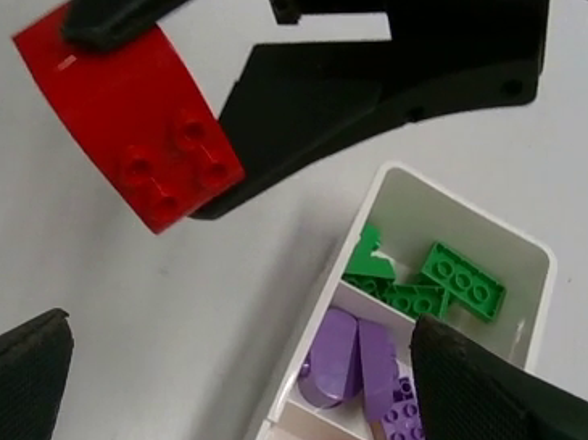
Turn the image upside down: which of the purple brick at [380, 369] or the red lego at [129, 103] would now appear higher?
the purple brick
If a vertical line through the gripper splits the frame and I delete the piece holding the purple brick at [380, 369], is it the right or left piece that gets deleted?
right
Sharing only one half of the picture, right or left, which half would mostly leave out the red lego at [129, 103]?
right
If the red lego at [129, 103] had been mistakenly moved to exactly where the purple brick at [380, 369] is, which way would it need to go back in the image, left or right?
left
